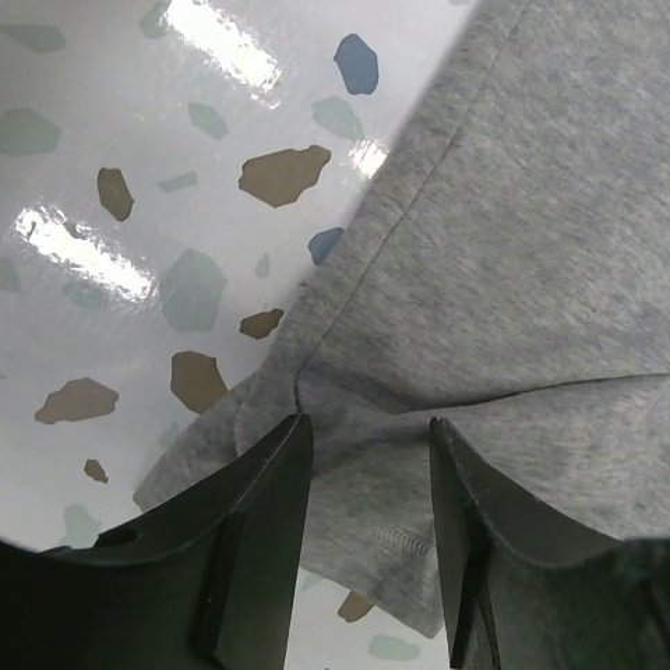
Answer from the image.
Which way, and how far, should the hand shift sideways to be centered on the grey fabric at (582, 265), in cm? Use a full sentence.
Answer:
To line the gripper up with the grey fabric at (582, 265), it needs to move 6.9 centimeters to the right.
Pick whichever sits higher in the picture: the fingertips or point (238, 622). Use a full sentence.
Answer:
In the picture, the fingertips appear higher than point (238, 622).
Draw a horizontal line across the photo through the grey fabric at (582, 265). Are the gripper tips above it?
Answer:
No.
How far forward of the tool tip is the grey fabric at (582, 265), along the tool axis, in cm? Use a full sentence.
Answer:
The axial distance from the jaws to the grey fabric at (582, 265) is 5.7 centimeters.
